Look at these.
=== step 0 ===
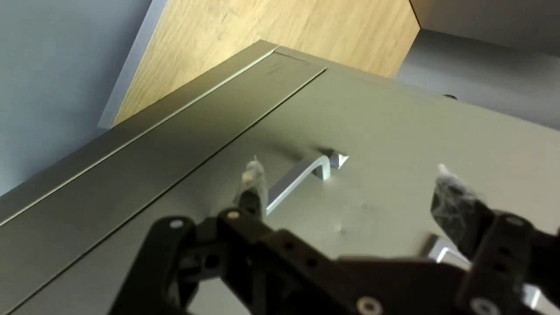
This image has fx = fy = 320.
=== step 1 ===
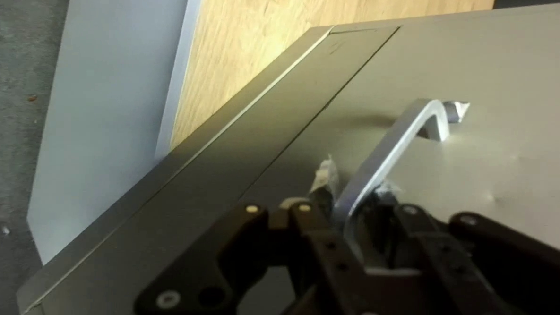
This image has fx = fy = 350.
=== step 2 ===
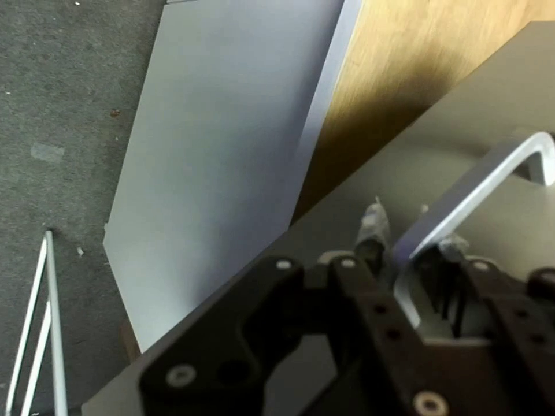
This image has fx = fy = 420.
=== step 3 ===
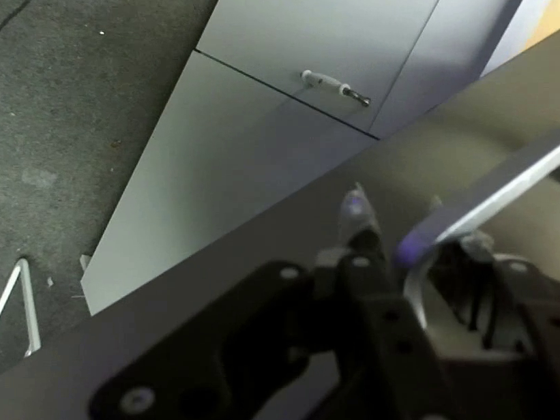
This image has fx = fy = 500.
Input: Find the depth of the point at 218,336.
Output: The depth at the point at 218,336 is 3.8 in.
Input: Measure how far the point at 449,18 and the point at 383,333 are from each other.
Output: The Euclidean distance from the point at 449,18 to the point at 383,333 measures 20.2 in.
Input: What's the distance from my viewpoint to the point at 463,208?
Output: The camera sees the point at 463,208 at a depth of 5.8 in.
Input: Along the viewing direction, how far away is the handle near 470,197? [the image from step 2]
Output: The handle near 470,197 appears at a camera distance of 5.7 in.
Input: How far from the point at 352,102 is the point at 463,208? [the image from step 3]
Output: The point at 352,102 lies at a distance from the point at 463,208 of about 18.5 in.
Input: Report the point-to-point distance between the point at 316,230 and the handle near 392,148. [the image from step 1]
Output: In the real scene, the point at 316,230 and the handle near 392,148 are separated by 2.5 in, point to point.
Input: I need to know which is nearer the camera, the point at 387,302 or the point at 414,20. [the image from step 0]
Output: Of the point at 414,20 and the point at 387,302, the one nearer the lens is the point at 387,302.
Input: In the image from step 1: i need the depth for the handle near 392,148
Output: The handle near 392,148 appears at a camera distance of 6.0 in.
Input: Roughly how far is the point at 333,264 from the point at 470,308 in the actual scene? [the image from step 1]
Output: Measured point to point, the point at 333,264 and the point at 470,308 are 1.2 in apart.
